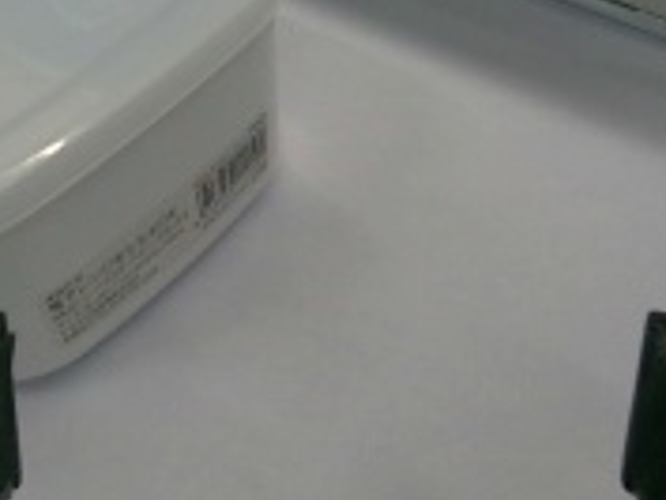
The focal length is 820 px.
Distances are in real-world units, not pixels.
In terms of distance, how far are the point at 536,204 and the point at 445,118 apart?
0.04m

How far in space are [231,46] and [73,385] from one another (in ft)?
0.28

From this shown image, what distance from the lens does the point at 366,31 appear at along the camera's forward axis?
26.2cm

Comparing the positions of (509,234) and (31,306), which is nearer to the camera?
(31,306)

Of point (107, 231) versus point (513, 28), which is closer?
point (107, 231)

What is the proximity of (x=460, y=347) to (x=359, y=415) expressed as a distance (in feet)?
0.10

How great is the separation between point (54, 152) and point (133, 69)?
0.074 feet

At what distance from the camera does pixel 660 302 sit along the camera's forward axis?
19.6cm

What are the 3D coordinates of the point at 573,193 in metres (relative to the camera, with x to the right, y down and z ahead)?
(0.061, -0.014, 0.218)

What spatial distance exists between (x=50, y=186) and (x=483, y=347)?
10.2cm

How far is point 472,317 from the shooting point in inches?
7.64

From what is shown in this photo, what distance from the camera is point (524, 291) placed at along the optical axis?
0.20 meters

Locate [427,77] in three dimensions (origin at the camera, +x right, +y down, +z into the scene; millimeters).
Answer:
(27, -50, 248)

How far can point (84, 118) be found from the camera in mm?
141

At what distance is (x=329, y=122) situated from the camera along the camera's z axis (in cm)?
23.7

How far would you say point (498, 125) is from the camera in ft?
0.77

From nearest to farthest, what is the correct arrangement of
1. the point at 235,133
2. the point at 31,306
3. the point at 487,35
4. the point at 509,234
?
the point at 31,306, the point at 235,133, the point at 509,234, the point at 487,35

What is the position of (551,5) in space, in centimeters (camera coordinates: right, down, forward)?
(6.7, -7.5, 26.8)

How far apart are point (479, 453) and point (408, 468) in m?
0.01

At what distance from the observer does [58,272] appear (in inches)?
6.24

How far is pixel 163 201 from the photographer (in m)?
0.17

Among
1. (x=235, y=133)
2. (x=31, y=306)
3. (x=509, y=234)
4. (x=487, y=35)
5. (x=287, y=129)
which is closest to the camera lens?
(x=31, y=306)
